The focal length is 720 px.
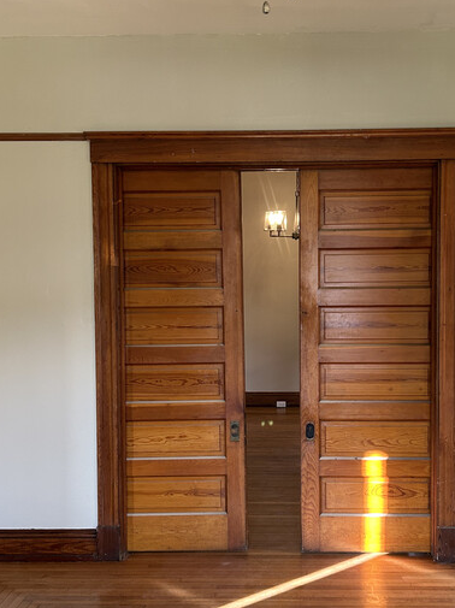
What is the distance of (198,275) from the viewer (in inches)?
170

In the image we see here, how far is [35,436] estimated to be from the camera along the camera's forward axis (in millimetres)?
4273

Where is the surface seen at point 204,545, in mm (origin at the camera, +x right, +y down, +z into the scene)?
(-140, 1463, 4310)

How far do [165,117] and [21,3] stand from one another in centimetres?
94

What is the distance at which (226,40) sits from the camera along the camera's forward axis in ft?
13.7

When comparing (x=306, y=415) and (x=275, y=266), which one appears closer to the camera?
(x=306, y=415)

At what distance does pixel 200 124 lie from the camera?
4183 mm

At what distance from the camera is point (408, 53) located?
13.3ft

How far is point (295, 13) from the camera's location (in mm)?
3835

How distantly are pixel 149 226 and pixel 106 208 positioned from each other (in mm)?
276

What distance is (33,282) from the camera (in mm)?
4275

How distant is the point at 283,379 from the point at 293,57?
583cm

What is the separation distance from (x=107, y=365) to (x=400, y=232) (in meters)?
1.88

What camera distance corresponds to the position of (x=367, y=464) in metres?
4.21

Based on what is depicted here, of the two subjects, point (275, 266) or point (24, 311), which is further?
point (275, 266)

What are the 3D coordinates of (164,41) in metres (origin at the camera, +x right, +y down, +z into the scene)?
(-0.36, -1.50, 4.18)

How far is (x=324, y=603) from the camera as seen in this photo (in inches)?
141

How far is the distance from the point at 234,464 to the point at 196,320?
890 millimetres

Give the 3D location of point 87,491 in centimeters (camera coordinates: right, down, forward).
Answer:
(-82, 111, 425)

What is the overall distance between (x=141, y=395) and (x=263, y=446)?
3013mm
